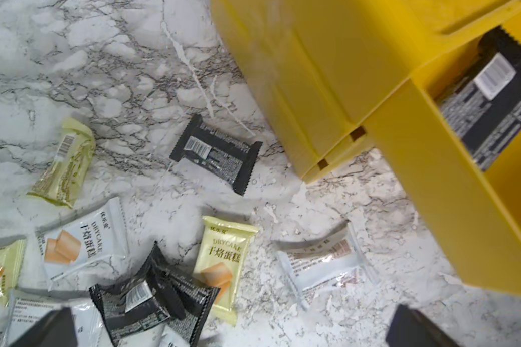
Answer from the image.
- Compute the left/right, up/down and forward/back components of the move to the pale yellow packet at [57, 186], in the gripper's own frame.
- left: 0.157 m / down: 0.093 m / forward: 0.196 m
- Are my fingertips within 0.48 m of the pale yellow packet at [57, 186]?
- yes
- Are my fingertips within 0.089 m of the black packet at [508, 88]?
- no
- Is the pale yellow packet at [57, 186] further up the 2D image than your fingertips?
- yes
